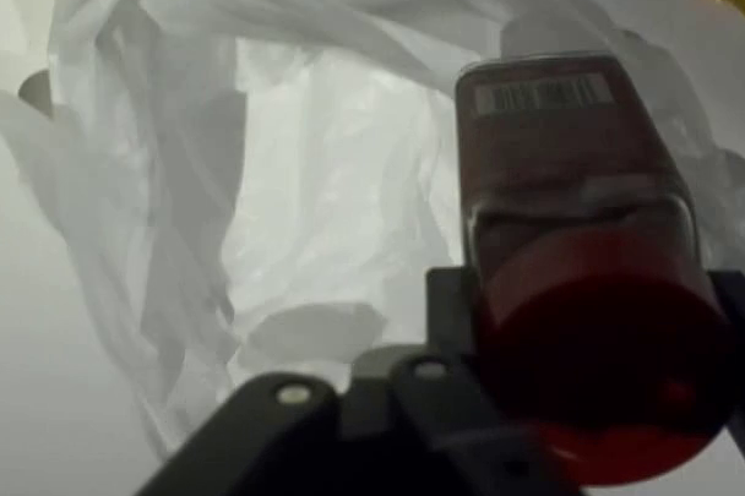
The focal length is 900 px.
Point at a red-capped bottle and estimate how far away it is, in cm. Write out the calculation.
Location: (603, 333)
Endpoints: (480, 281), (698, 256)
Apparent size = sqrt((698 - 480)^2 + (281 - 256)^2) = 219 px
Real size: about 3.6 cm
Distance from the camera = focal length * real size / apparent size = 900 * 3.6 / 219 = 14.8 cm
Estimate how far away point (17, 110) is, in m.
0.391
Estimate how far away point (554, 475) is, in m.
0.096
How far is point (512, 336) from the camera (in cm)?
14.0
